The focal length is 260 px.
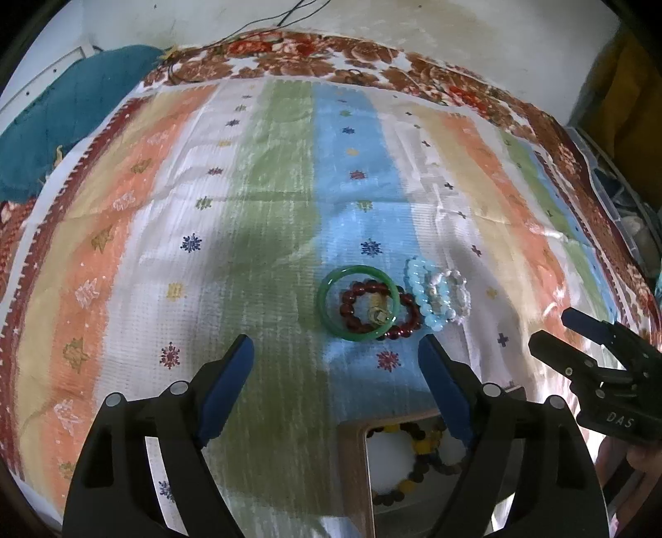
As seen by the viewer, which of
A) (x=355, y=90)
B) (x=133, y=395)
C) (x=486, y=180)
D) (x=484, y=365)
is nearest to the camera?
(x=133, y=395)

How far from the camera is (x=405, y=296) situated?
0.242 meters

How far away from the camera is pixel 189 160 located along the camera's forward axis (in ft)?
0.937

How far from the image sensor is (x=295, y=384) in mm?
186

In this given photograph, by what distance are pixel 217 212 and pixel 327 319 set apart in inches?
6.61

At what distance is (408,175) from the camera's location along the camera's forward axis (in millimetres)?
337

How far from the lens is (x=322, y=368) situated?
198mm

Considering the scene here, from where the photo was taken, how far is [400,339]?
224 millimetres

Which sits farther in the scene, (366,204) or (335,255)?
(366,204)

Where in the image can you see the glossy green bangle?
(358, 303)

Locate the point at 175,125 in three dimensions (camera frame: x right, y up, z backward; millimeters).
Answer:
(-279, 258, -322)

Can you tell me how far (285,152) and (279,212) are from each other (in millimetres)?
113

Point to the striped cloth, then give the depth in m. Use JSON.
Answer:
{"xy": [265, 198], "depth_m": 0.276}

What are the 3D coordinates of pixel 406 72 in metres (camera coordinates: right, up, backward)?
(0.211, 0.599, -0.561)

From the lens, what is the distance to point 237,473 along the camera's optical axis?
0.448 ft

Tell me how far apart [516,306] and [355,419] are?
24.2 cm

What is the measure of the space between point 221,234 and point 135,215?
126 millimetres

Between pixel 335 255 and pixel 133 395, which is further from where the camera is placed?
pixel 335 255

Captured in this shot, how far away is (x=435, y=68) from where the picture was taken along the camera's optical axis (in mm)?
578
